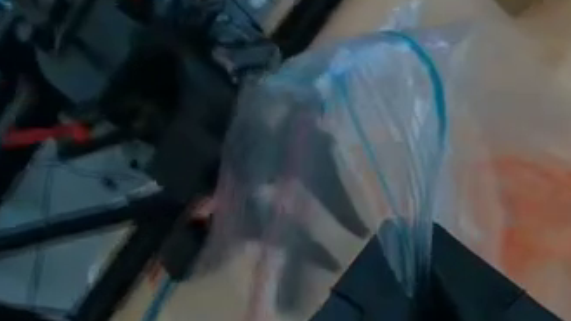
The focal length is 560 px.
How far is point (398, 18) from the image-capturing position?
20.63 inches

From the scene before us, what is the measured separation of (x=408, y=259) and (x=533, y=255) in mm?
229

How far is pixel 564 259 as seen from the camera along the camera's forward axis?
0.878 feet

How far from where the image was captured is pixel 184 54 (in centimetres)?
40.4

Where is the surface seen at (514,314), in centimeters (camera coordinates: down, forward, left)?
(1.9, 6.5, -2.8)

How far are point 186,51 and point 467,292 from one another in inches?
14.18

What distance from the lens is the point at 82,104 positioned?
1.236 ft

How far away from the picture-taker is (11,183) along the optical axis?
96.1cm

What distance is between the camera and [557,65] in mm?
335

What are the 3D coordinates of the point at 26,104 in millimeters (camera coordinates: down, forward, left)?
(-87, 932, 401)

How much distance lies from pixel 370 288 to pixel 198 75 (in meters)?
0.337

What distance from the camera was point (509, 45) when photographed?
0.380 m

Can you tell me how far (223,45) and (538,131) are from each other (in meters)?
0.397

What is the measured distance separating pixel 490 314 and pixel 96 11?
0.356 metres

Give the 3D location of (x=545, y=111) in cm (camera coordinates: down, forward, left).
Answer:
(-2.9, 32.4, -15.7)

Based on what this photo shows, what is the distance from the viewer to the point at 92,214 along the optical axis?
0.661 m

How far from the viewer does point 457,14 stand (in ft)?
1.479
